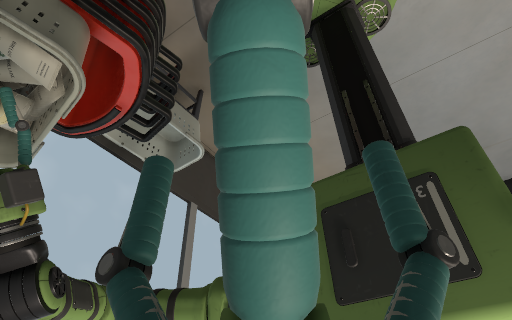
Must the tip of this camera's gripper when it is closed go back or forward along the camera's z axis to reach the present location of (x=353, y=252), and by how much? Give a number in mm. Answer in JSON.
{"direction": "forward", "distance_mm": 277}

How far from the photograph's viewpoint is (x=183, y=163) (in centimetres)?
140.8

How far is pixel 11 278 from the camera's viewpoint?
0.35m

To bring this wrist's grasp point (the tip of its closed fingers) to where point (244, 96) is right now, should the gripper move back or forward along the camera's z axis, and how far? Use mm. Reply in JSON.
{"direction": "back", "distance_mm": 90}

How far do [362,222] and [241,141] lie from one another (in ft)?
1.37

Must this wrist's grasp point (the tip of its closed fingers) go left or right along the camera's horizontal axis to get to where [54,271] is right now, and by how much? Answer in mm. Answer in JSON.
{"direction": "left", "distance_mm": 235}

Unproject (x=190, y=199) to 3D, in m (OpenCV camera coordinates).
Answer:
(-0.326, 0.197, 1.646)

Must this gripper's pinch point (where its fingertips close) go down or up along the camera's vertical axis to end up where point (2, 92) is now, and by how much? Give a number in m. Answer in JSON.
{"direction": "up", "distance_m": 0.059}

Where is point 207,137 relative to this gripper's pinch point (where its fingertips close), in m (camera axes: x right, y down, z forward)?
(-0.277, -0.106, 1.735)

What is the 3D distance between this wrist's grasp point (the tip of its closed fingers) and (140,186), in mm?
61

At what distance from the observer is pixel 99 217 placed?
3.932 ft

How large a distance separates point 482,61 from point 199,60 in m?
1.31

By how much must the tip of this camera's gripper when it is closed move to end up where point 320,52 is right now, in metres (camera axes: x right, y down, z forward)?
(0.195, -0.309, 0.882)

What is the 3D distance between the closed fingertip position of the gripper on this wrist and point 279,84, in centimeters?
9.1

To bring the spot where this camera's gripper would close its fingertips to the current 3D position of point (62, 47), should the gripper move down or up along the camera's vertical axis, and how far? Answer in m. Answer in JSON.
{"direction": "up", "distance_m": 0.164}

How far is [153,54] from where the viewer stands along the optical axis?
80.1 cm

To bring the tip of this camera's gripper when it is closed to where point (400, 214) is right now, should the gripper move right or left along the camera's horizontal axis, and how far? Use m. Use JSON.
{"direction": "right", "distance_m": 0.050}

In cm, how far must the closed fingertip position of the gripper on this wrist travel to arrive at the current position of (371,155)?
5.2

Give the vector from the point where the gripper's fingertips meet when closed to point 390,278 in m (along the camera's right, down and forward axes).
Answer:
(0.148, 0.154, 0.240)

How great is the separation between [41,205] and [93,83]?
0.67m
